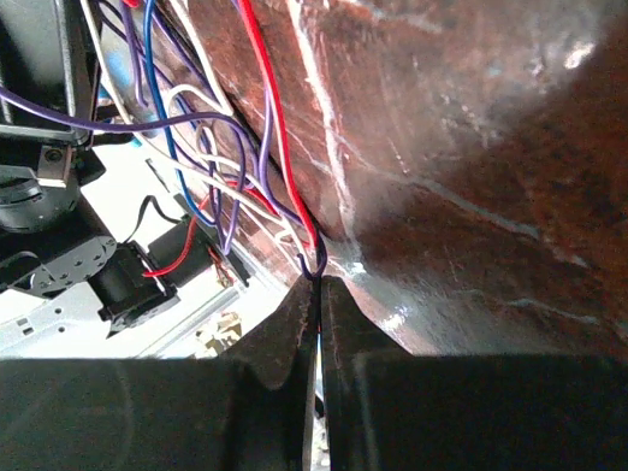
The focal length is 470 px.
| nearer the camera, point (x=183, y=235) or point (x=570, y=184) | Point (x=570, y=184) |
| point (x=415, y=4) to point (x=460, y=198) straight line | 3.0 cm |
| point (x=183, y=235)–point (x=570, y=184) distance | 50.7 cm |
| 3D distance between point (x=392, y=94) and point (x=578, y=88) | 3.0 cm |
